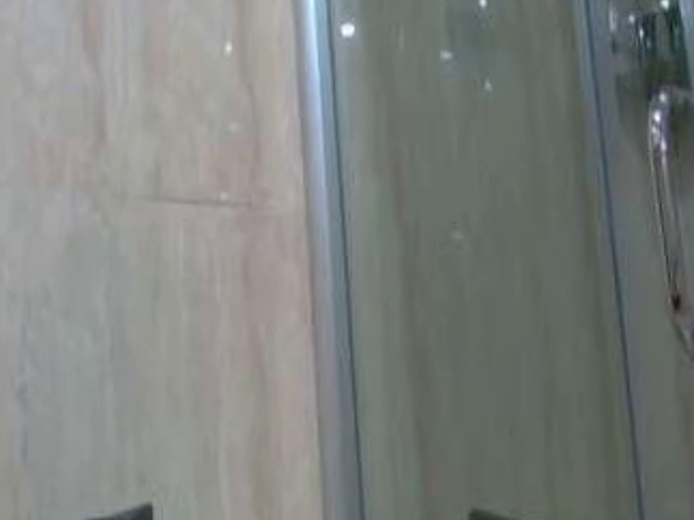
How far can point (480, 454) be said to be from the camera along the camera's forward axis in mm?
690

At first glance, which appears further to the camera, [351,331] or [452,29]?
[351,331]

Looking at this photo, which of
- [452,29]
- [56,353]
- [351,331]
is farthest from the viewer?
[351,331]

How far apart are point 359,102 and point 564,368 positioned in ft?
1.21

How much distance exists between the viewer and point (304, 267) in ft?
2.85

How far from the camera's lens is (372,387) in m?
0.82

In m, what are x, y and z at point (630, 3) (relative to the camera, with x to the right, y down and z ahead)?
(0.233, -0.159, 0.608)

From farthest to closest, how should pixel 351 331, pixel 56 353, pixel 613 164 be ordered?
pixel 351 331 > pixel 56 353 > pixel 613 164

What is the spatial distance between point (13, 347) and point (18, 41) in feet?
0.79

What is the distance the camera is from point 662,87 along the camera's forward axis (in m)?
0.58

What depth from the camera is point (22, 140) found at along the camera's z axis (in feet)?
2.28

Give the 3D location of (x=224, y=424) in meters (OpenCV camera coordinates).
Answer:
(-0.138, 0.137, 0.777)

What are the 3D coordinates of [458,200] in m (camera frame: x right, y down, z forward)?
(0.113, -0.046, 0.731)

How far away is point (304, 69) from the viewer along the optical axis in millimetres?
911

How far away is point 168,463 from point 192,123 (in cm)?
29.4

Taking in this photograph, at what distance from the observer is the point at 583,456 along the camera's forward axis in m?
0.60

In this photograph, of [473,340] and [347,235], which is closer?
[473,340]

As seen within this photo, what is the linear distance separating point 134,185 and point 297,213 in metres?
0.21

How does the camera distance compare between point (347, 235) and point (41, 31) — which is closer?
point (41, 31)

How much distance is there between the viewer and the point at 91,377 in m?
0.70

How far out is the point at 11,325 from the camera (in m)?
0.66

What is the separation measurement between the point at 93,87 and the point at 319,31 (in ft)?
0.99

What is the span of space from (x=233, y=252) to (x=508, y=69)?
1.109 feet
